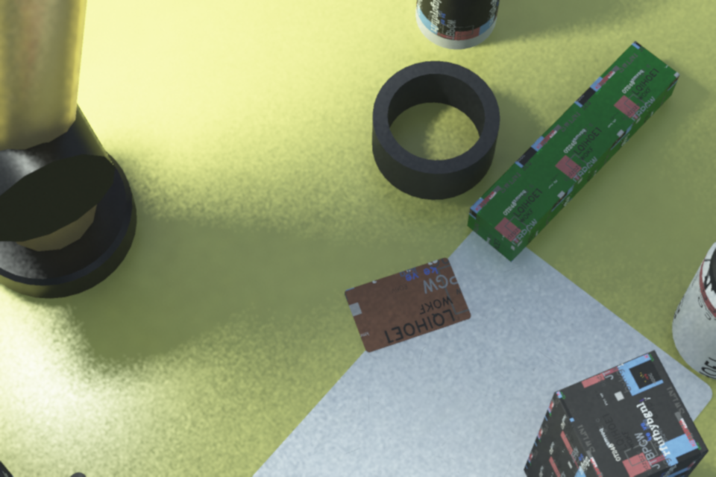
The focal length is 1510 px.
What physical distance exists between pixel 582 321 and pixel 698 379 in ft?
0.317

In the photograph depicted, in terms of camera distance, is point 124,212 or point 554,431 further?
point 124,212

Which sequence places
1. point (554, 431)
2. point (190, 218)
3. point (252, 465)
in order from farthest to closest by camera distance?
point (190, 218)
point (252, 465)
point (554, 431)

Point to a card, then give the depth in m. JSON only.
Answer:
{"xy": [407, 305], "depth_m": 1.165}

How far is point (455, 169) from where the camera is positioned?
1.159 m

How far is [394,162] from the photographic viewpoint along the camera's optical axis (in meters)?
1.168

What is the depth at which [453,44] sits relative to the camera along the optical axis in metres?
1.249

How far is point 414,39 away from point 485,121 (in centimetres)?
12.4

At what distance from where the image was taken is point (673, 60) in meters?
1.252

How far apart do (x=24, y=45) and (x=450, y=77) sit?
0.396 m

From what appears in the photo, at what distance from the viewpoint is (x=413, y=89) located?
120.9 centimetres

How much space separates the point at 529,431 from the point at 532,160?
21.0cm

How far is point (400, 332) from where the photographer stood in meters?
1.156

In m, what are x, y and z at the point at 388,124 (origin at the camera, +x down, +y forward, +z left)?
(-0.092, 1.215, -0.025)

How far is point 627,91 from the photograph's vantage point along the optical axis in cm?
119.9

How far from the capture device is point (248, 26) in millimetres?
1265

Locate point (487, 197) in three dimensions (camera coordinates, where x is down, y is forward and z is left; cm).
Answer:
(-3.1, 116.3, -9.9)
